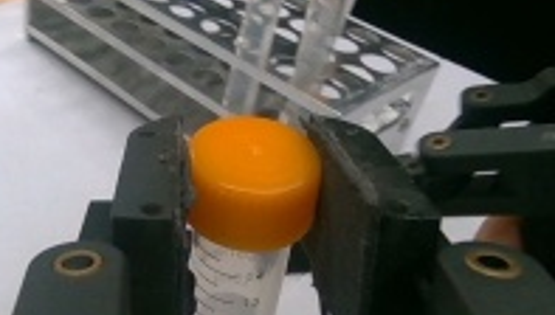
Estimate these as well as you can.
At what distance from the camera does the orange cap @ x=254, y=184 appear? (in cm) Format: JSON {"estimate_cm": 9.7}
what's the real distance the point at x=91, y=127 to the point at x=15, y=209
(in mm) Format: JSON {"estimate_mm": 81}
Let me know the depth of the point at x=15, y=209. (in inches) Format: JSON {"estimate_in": 10.9}
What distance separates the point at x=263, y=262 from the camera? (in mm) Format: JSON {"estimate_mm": 101}
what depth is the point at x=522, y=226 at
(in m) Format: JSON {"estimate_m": 0.171}
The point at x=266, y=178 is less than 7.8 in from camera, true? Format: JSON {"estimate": true}
